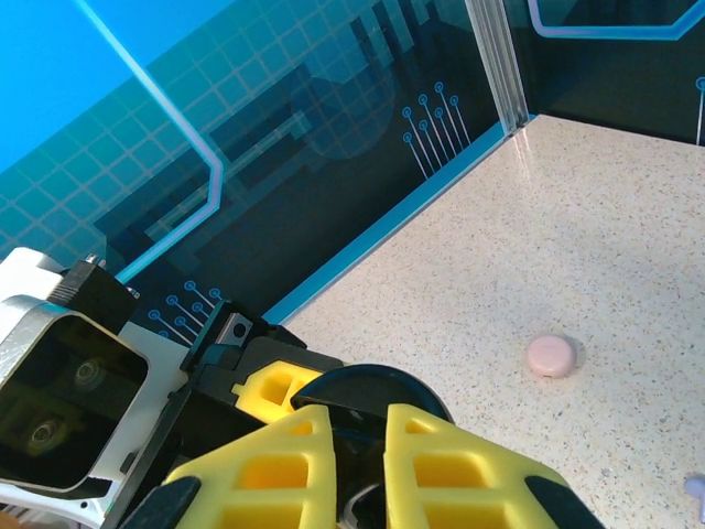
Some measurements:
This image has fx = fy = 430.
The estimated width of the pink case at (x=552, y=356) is 4.8 cm.
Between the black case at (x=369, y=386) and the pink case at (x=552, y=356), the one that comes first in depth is the black case.
